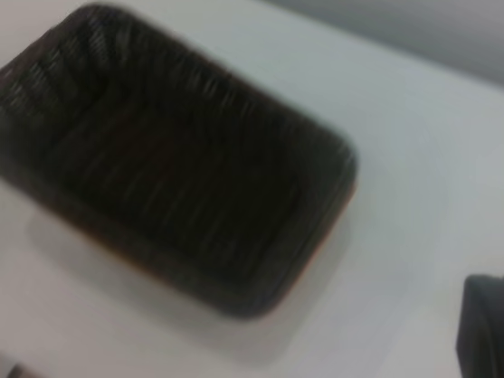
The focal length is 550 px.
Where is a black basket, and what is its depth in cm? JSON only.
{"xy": [200, 178], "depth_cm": 58.7}
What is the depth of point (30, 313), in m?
0.53
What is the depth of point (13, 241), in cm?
57.3
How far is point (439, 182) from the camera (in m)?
0.61
